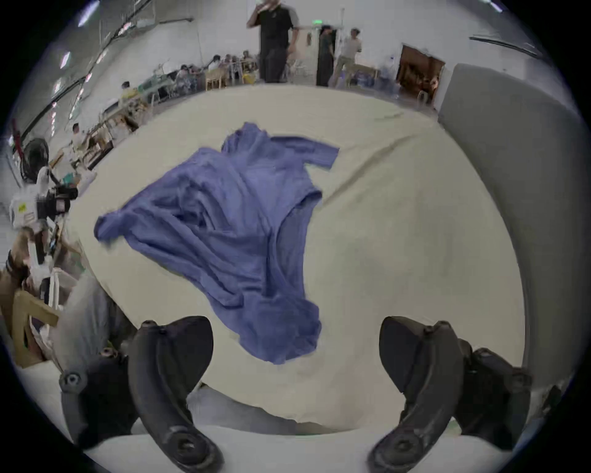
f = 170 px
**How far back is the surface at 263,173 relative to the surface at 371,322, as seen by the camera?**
139 millimeters.

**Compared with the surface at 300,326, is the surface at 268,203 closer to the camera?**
No.

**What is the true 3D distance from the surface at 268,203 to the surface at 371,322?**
239 millimeters.

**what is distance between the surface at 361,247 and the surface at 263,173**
231 millimeters.

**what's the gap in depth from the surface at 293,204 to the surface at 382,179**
61 millimeters.

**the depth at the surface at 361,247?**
252 millimeters.

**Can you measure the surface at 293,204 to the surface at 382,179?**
218 millimeters.

